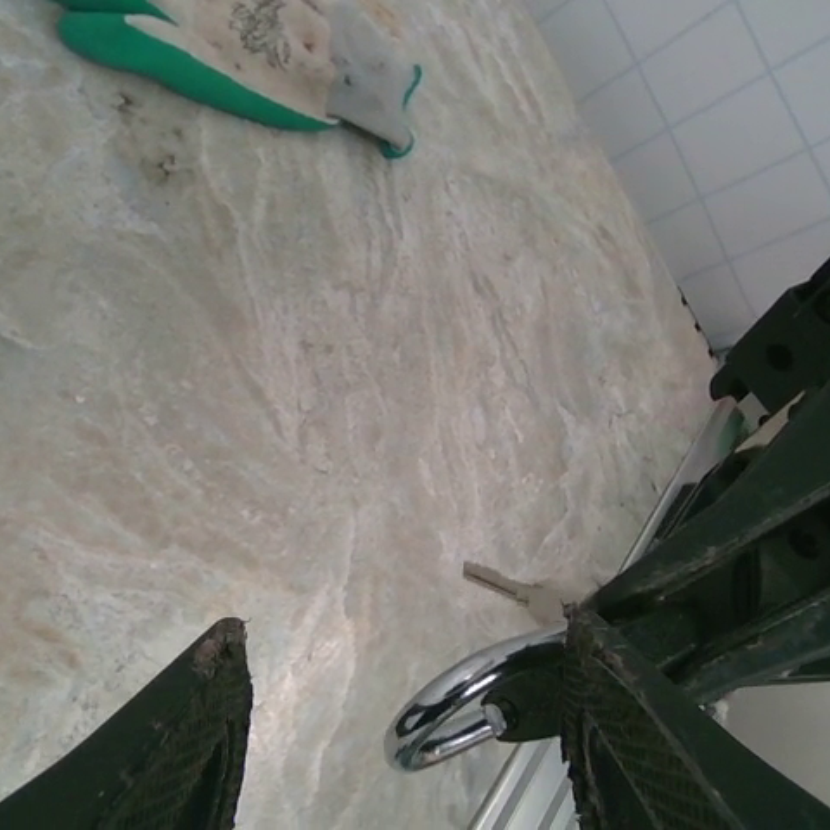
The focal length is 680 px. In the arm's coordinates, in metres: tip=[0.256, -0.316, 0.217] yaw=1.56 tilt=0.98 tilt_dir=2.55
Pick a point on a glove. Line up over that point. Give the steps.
Glove: at (287, 64)
Where the gripper would land: (52, 634)
Error right in the picture ~ 0.072 m
Error up in the picture ~ 0.286 m
Picture right, in the arm's axes = (cos(yaw), sin(yaw)) = (cos(1.56), sin(1.56)) = (0.011, 1.000)
Picture up, in the arm's axes = (-sin(yaw), cos(yaw)) = (-1.000, 0.011)
Move = error right * picture right + error up * picture up = 0.072 * (0.011, 1.000) + 0.286 * (-1.000, 0.011) = (-0.285, 0.075) m
New position = tip + move = (0.256, -0.316) + (-0.285, 0.075) = (-0.029, -0.241) m
Distance to move = sqrt((-0.285)**2 + 0.075**2) = 0.295 m
Already lined up (within 0.02 m)? 0.295 >= 0.02, so no
